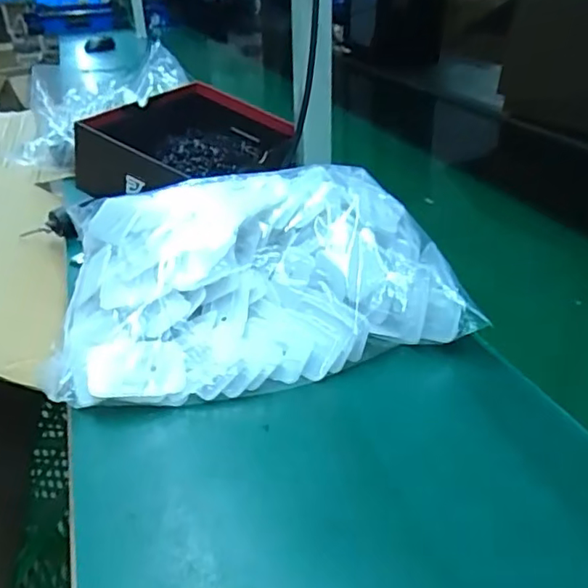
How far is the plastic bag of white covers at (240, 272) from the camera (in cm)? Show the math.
Endpoints: (46, 380), (485, 316)
Physical size ≈ 41.6 cm
Apparent size = √((485 - 46)² + (380 - 316)²) = 444 px
Focal length ≈ 580 px
Distance = focal length × physical size / apparent size = 580 × 41.6 / 444 = 54.3 cm
